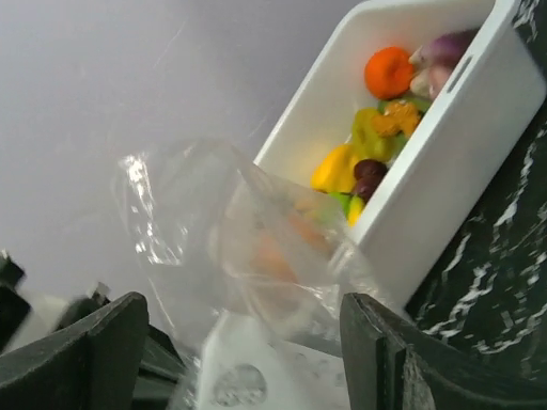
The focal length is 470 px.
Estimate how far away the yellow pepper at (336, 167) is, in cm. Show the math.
Physical size ≈ 5.4 cm
Edges: (318, 165), (353, 170)
Apparent size = √((353 - 318)² + (170 - 165)²) = 35 px
Distance from the camera = focal length × physical size / apparent size = 470 × 5.4 / 35 = 72.5 cm
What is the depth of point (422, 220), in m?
0.484
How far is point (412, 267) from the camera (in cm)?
51.2
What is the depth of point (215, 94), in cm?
75.1
